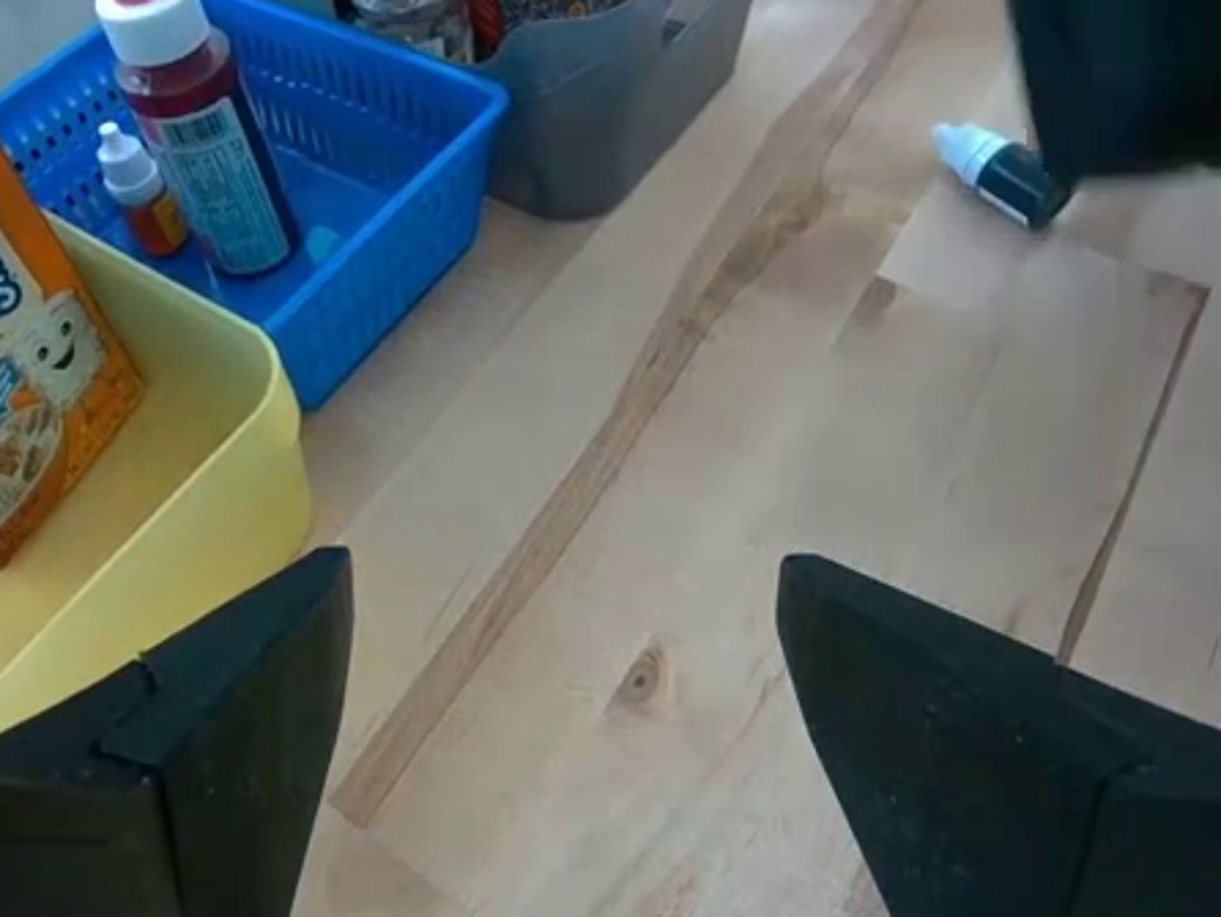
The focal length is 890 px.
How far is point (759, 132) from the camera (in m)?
0.325
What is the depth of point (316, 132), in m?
0.323
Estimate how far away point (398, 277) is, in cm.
27.0
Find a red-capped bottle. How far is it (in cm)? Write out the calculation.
Position in the image: (179, 80)
Edge pixels: (140, 122), (236, 76)
Size in pixels = sqrt((236 - 140)^2 + (122 - 76)^2) = 106 px
True size ≈ 3.1 cm
Distance = focal length * true size / size in pixels = 890 * 3.1 / 106 = 26.0 cm
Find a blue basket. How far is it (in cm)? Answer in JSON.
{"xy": [379, 119], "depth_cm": 29.8}
